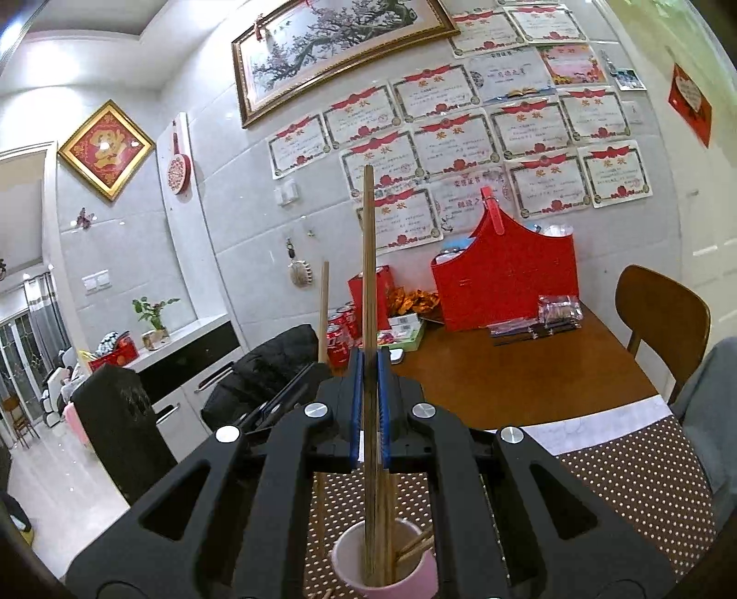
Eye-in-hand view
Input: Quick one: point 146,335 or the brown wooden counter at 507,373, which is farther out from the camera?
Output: Point 146,335.
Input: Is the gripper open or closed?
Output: The gripper is nearly closed, with only a narrow gap between its fingertips.
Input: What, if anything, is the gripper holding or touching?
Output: The gripper appears to be holding a long, thin wooden stick, similar to a chopstick, between its fingertips.
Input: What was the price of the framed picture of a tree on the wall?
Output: The price of the framed picture cannot be determined from the photo.
